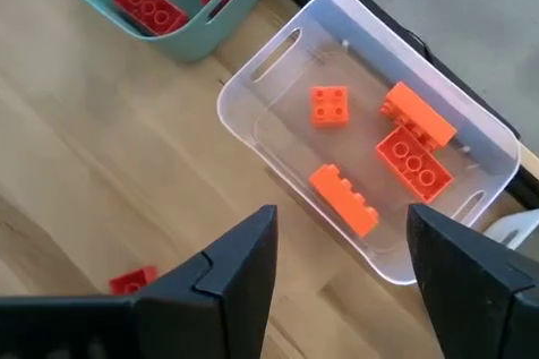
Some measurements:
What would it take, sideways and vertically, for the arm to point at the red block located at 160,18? left by 15.4 centimetres, then up by 5.6 centimetres
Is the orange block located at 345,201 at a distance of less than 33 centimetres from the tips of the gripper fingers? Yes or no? yes
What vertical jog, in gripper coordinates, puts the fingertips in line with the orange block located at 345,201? down by 8.4 centimetres
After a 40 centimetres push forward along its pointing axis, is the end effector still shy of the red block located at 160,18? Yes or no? no
